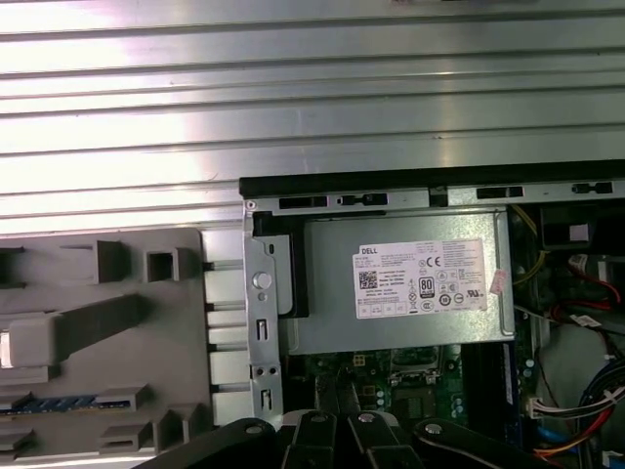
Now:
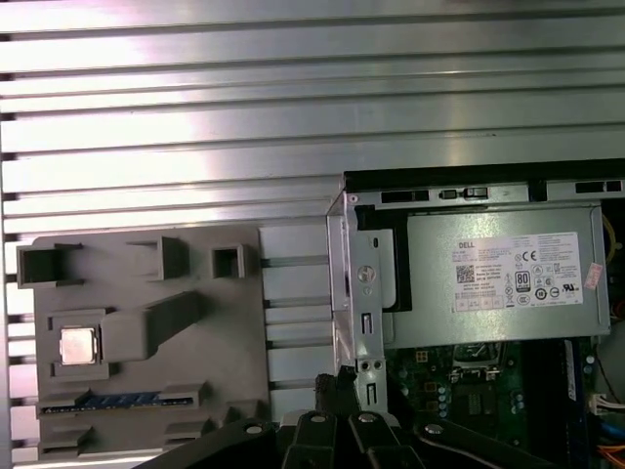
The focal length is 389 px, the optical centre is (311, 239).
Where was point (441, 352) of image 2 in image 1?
[381, 356]
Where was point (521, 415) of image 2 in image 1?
[462, 419]
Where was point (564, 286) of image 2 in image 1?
[469, 292]
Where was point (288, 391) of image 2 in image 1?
[229, 394]
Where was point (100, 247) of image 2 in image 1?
[43, 251]
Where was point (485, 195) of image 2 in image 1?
[385, 201]
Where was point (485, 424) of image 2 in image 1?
hidden
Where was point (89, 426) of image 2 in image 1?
[29, 429]
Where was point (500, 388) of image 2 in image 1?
[441, 392]
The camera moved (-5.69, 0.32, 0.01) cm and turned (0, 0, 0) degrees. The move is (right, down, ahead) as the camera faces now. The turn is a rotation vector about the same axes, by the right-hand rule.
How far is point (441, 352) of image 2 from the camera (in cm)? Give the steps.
Same point in image 1: (381, 356)
Lens distortion: small
Corrected for the turn = (381, 356) rotated by (0, 0, 0) degrees = (381, 356)
Shift in x = 381 - 441 = -60 px
Pixels from centre = 381 - 311 = 70 px
Depth = (focal length × move right - pixels from centre × move ahead) / shift = (389 × (-5.69) - 70 × 0.01) / (-60) = (-2213.41 - 0.7) / (-60) = -2214.11 / (-60) = 36.9 cm
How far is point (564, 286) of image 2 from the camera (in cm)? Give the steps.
Same point in image 1: (469, 292)
Lens distortion: small
Corrected for the turn = (469, 292) rotated by (0, 0, 0) degrees = (469, 292)
Shift in x = 469 - 564 = -95 px
Pixels from centre = 469 - 311 = 158 px
Depth = (focal length × move right - pixels from centre × move ahead) / shift = (389 × (-5.69) - 158 × 0.01) / (-95) = (-2213.41 - 1.58) / (-95) = -2214.99 / (-95) = 23.3 cm
